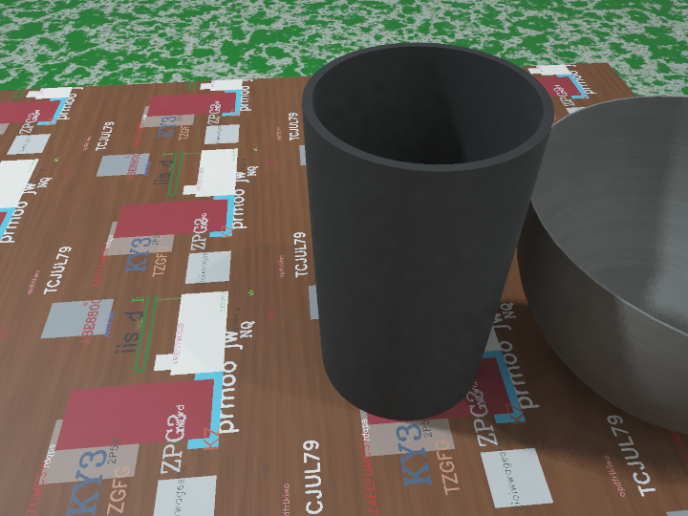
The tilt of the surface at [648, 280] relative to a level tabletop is 0°.
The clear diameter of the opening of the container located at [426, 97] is 9.4 centimeters.
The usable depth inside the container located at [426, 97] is 16.9 centimeters.
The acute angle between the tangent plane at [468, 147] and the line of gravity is 1°.
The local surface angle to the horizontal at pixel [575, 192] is 71°.
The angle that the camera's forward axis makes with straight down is 46°.
